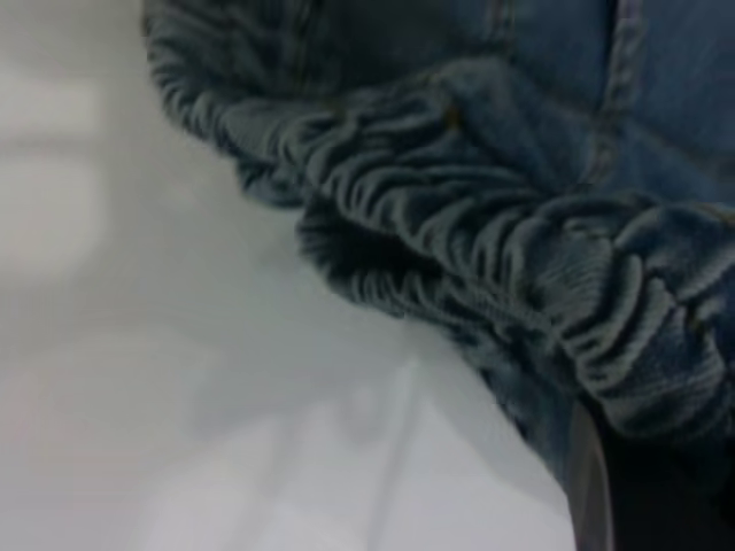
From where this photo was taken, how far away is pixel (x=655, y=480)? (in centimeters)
About 9 centimeters
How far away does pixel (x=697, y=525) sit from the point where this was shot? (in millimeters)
About 82 millimeters
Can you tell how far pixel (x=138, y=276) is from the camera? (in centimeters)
About 28 centimeters
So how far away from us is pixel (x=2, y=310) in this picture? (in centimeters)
About 27 centimeters
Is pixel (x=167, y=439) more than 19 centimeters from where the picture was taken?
Yes
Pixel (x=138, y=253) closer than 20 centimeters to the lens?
No
